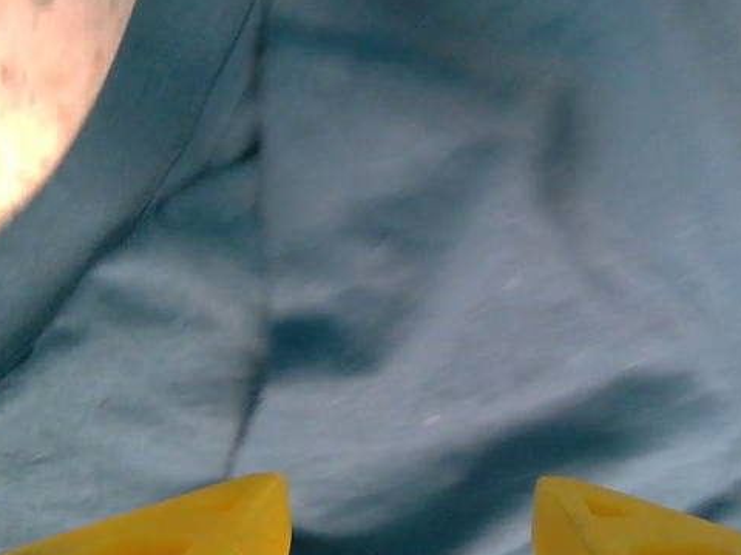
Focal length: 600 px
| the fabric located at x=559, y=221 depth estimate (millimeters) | 151 |
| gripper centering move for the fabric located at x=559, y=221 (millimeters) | right 37 and up 19 |
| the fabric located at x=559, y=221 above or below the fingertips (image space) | above |
